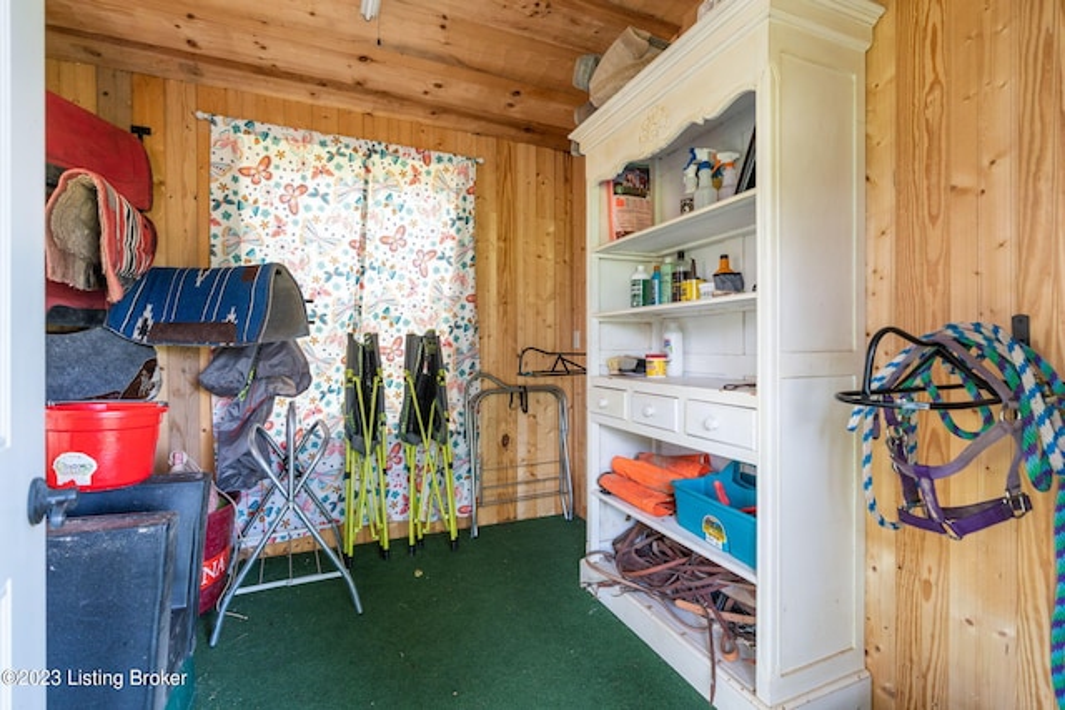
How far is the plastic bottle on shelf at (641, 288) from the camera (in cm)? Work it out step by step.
Endpoints: (640, 264), (640, 307)
Actual size ~ 18.9 cm
Size in the image = 307 - 264 = 43 px
Focal length ~ 480 px
Depth = focal length * actual size / size in the image = 480 * 18.9 / 43 = 211.0 cm
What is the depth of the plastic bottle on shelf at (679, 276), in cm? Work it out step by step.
Endpoints: (681, 251), (676, 301)
Actual size ~ 21.5 cm
Size in the image = sqrt((681 - 676)**2 + (301 - 251)**2) = 50 px
Depth = focal length * actual size / size in the image = 480 * 21.5 / 50 = 206.4 cm
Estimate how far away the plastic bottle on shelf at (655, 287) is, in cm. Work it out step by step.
Endpoints: (655, 264), (655, 305)
Actual size ~ 17.8 cm
Size in the image = 305 - 264 = 41 px
Depth = focal length * actual size / size in the image = 480 * 17.8 / 41 = 208.4 cm
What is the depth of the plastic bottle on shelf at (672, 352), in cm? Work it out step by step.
Endpoints: (672, 321), (675, 376)
Actual size ~ 24.8 cm
Size in the image = sqrt((675 - 672)**2 + (376 - 321)**2) = 55 px
Depth = focal length * actual size / size in the image = 480 * 24.8 / 55 = 216.4 cm
